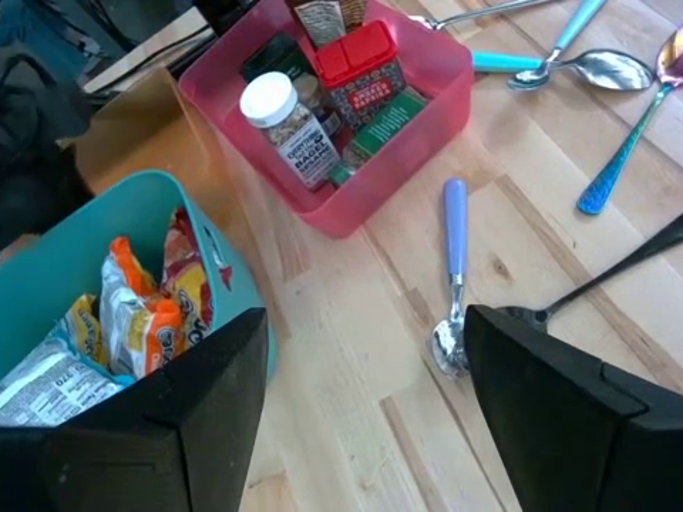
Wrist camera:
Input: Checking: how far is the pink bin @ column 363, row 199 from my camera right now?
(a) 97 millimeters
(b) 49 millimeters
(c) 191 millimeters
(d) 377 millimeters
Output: d
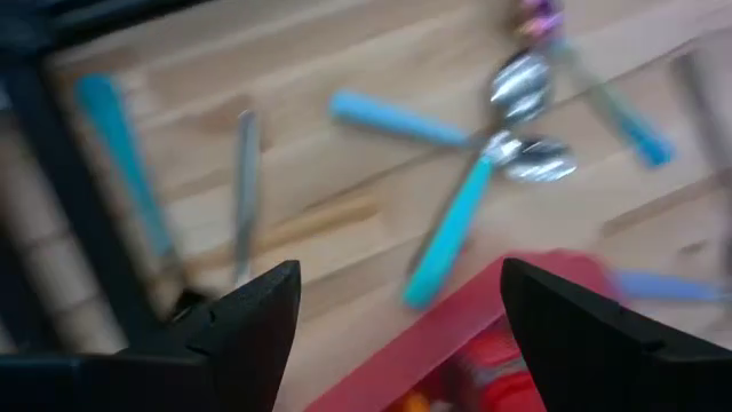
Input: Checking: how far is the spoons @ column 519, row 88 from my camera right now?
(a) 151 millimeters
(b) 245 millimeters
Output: b
